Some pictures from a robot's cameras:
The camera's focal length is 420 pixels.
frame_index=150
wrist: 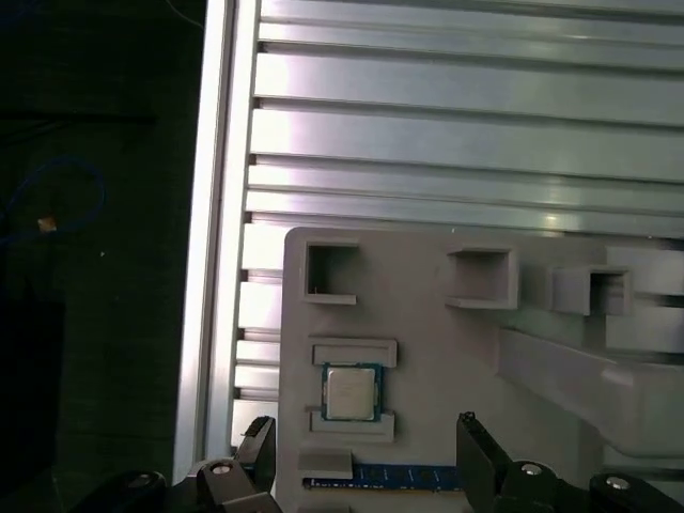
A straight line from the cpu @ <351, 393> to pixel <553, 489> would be 18 centimetres long.
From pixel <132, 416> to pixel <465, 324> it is 111 centimetres.
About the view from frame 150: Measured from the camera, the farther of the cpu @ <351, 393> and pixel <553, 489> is the cpu @ <351, 393>.
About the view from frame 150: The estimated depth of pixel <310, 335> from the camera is 28 centimetres.
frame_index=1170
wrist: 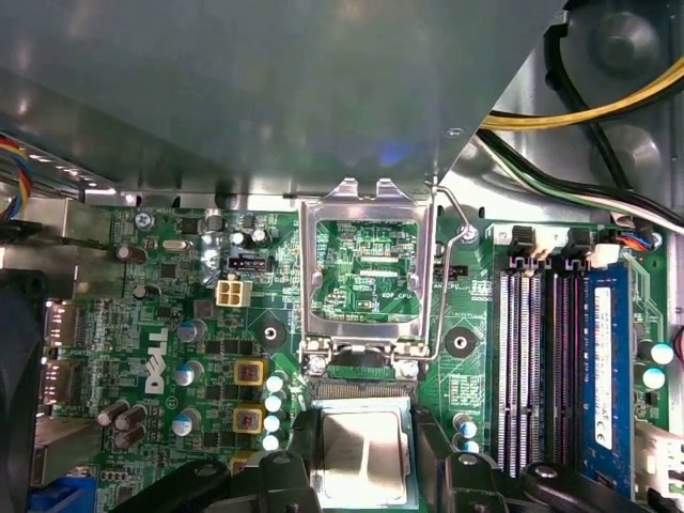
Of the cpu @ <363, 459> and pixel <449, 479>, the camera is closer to pixel <449, 479>.
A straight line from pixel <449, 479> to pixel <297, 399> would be 8 centimetres long.
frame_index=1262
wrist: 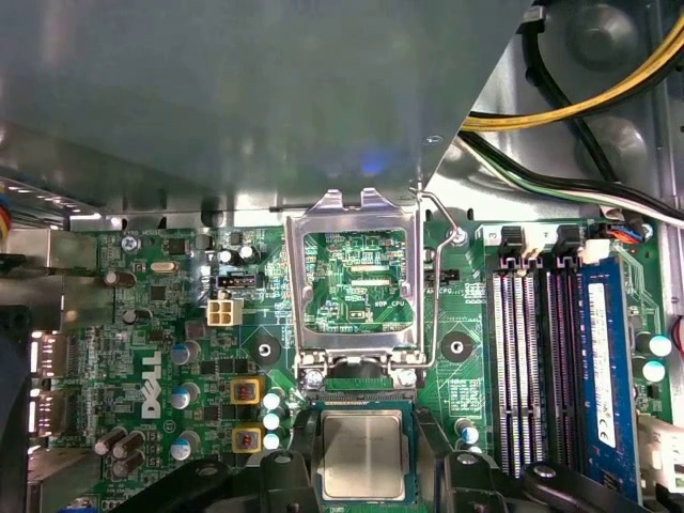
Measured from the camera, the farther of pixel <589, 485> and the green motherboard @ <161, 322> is the green motherboard @ <161, 322>.
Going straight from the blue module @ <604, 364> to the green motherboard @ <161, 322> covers 16 centimetres.
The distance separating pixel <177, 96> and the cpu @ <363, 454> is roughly 13 centimetres.
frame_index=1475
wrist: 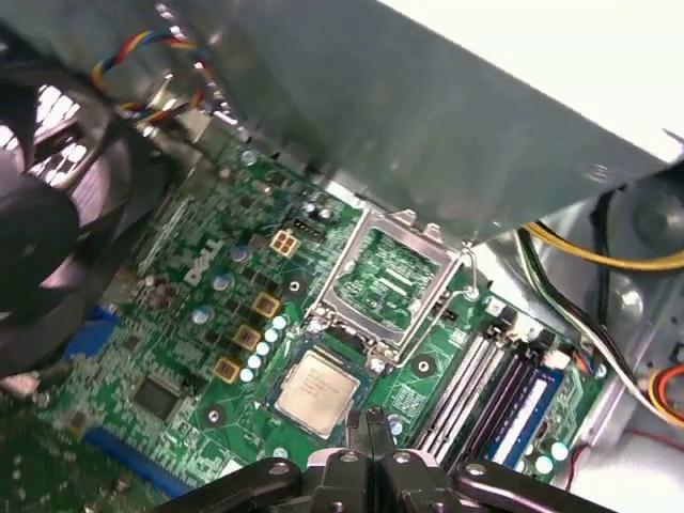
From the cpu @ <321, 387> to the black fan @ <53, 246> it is 13 centimetres.
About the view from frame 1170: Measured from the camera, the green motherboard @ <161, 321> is 17 centimetres away.
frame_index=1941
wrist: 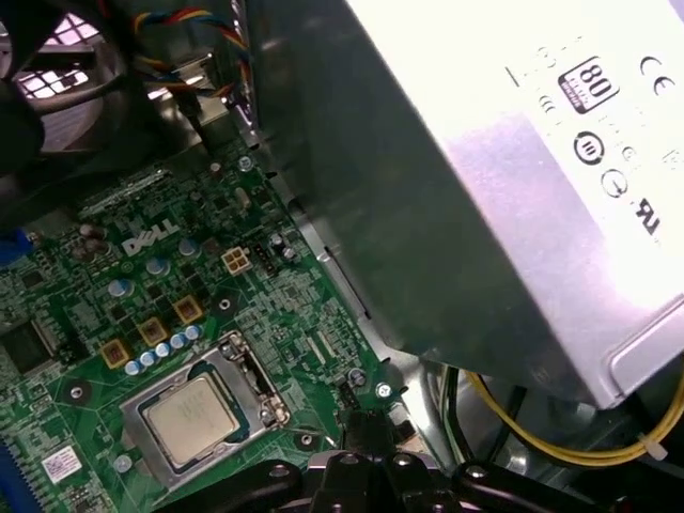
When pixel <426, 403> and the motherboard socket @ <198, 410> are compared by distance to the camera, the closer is the motherboard socket @ <198, 410>.
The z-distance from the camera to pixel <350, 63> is 9 centimetres.
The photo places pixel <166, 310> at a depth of 20 centimetres.
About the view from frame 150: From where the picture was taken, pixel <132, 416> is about 111 centimetres away.
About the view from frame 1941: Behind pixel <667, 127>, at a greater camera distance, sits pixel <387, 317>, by 10 centimetres.
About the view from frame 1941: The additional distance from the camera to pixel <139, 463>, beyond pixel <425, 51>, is 11 centimetres.
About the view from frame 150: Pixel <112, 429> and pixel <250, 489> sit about 124 centimetres from each other.
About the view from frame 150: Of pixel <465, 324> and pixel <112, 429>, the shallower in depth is pixel <465, 324>.
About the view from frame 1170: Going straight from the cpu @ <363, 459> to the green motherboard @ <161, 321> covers 10 centimetres.
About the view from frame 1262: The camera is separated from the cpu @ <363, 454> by 15 centimetres.
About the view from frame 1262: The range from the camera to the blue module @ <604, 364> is 14 centimetres.
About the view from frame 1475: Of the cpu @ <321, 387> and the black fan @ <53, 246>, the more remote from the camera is the cpu.
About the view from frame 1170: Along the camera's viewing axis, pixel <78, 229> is 16 centimetres out.
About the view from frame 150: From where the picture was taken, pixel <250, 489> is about 9 centimetres away.
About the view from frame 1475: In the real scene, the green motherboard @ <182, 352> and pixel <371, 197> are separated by 12 centimetres, point to point.
